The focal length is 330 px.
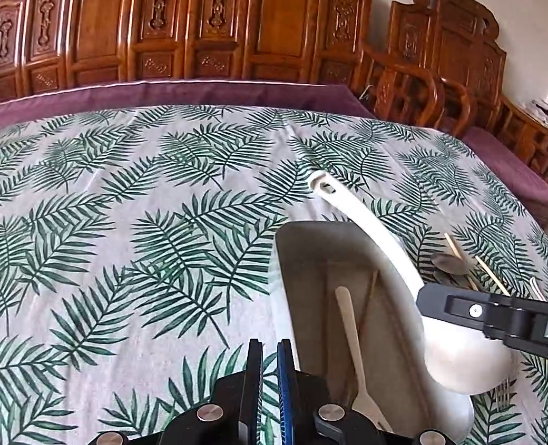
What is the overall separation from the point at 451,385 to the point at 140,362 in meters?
0.225

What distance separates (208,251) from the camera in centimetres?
31.8

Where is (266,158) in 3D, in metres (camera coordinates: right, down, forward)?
(-0.011, -0.096, 0.475)

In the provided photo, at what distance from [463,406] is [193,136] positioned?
1.646 ft

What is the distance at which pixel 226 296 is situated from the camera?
0.279 m

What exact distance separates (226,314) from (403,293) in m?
0.165

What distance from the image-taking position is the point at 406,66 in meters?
0.863

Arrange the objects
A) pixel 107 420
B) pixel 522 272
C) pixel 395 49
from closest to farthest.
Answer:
pixel 107 420, pixel 522 272, pixel 395 49

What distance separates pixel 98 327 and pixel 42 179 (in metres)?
0.279

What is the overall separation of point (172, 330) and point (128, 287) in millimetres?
62

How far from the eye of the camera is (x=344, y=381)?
0.758 feet

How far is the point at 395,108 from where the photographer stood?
3.157 feet

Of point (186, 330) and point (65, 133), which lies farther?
point (65, 133)

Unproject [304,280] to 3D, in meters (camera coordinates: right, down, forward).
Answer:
(0.029, 0.055, 0.302)

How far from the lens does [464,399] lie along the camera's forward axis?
178 millimetres

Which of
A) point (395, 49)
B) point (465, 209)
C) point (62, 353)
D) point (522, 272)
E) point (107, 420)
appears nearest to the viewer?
point (107, 420)

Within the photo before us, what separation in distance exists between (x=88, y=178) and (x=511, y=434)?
1.903ft

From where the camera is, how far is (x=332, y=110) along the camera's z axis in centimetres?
99.4

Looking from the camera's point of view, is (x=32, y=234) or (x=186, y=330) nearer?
(x=186, y=330)

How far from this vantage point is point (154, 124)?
52.7 cm

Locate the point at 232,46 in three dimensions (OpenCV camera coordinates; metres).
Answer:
(-0.152, -0.677, 1.101)

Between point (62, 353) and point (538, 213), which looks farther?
point (538, 213)

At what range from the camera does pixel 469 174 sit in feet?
1.940
